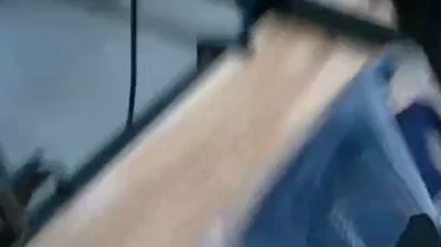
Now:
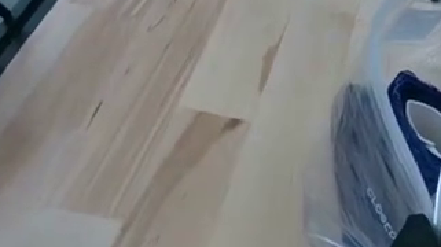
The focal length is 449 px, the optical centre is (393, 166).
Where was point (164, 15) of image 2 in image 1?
[190, 191]
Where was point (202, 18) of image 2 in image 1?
[221, 197]
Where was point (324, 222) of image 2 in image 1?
out of view
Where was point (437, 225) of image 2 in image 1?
on the gripper
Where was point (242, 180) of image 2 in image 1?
out of view
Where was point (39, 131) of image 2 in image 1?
out of view
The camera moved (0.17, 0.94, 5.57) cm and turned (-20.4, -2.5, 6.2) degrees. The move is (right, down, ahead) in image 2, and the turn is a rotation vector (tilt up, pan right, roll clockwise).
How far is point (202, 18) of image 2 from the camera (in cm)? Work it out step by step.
Match in image 1: (221, 197)
Lens distortion: small
With the camera's turn undone = (221, 197) rotated by (20.4, 2.5, -6.2) degrees = (234, 53)
Shift in y = 53 − 18 = 35 px
Pixels from centre = 53 − 166 = -113 px
Depth = (focal length × move down − pixels from centre × move ahead) / shift = (449 × 0.94 − (-113) × 5.57) / 35 = (422.06 − (-629.41)) / 35 = 1051.47 / 35 = 30.0 cm
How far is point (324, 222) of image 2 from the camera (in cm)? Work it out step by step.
Match in image 1: out of view, so can't triangulate
Depth by eye ≈ 24.0 cm
